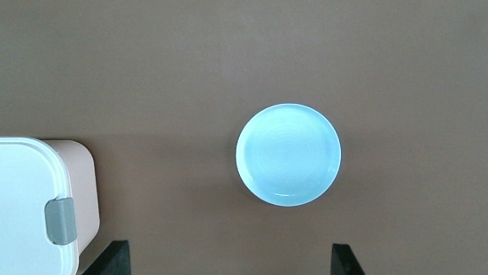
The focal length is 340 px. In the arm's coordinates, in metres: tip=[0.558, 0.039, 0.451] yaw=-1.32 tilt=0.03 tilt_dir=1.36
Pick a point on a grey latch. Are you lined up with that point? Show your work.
Grey latch: at (59, 220)
Where the gripper would land: (254, 134)
Error right in the picture ≈ -0.269 m
Error up in the picture ≈ -0.098 m
Picture right, in the arm's axes = (cos(yaw), sin(yaw)) = (cos(-1.32), sin(-1.32)) = (0.248, -0.969)
Picture up, in the arm's axes = (-sin(yaw), cos(yaw)) = (0.969, 0.248)
Move = error right * picture right + error up * picture up = -0.269 * (0.248, -0.969) + (-0.098) * (0.969, 0.248) = (-0.162, 0.236) m
Goal = tip + move = (0.558, 0.039) + (-0.162, 0.236) = (0.396, 0.275) m
Distance to move = sqrt((-0.162)^2 + 0.236^2) = 0.286 m
Lined up (within 0.02 m)? 0.286 >= 0.02, so no
